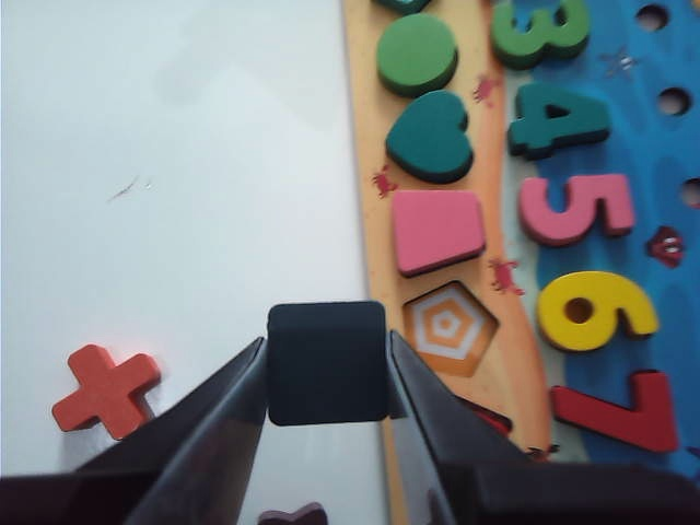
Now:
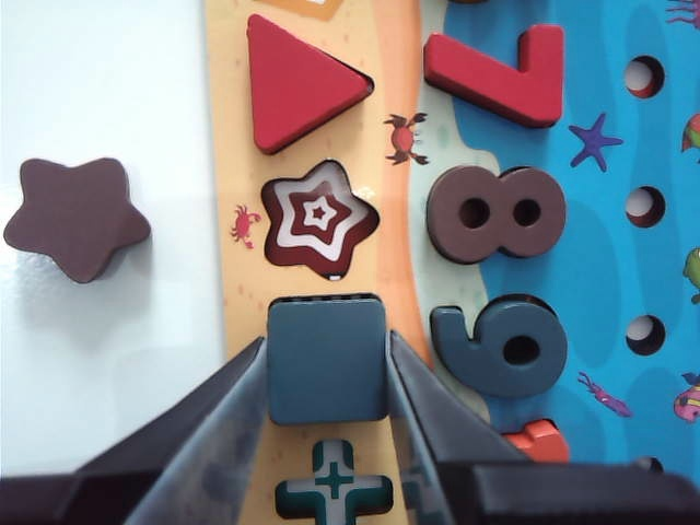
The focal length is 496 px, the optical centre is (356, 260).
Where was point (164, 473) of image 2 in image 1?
on the gripper
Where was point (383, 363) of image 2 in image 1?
on the gripper
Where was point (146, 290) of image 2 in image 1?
out of view
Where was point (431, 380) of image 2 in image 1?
on the gripper
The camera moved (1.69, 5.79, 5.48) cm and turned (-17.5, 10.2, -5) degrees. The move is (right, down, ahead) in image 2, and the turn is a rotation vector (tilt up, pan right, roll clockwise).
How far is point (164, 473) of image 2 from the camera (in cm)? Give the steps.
In image 1: it moves with the camera, so can't triangulate
Estimated depth ~ 6.1 cm
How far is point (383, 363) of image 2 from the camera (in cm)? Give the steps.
In image 1: it moves with the camera, so can't triangulate
Estimated depth ~ 11.1 cm
